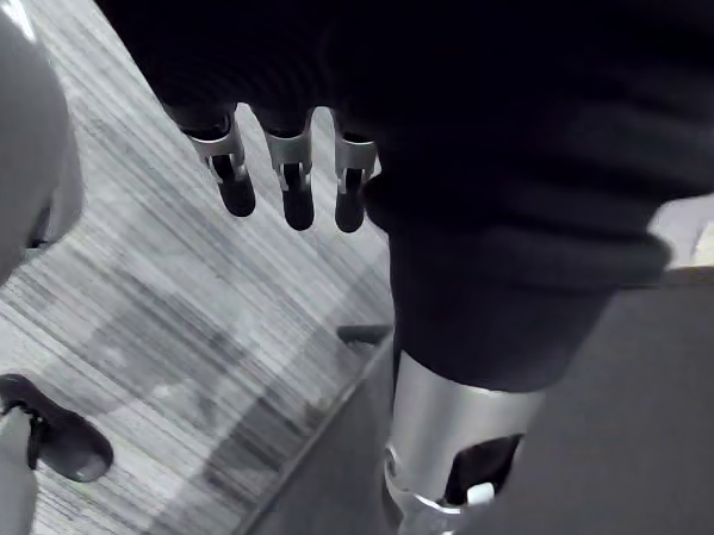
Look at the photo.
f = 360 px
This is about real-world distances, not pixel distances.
Operator: Estimate the distance that separates the point at (x=126, y=119) and the point at (x=206, y=311). Answer in a sentence.
Robot: From the point at (x=126, y=119) to the point at (x=206, y=311) it is 31.2 centimetres.
Operator: Estimate the distance that separates the point at (x=156, y=334) and the point at (x=389, y=492). Answer in a sentence.
Robot: From the point at (x=156, y=334) to the point at (x=389, y=492) it is 54.4 centimetres.
Operator: Estimate the distance that separates the point at (x=366, y=297) and the point at (x=84, y=506). Answer in a sentence.
Robot: From the point at (x=366, y=297) to the point at (x=84, y=506) it is 52.5 centimetres.
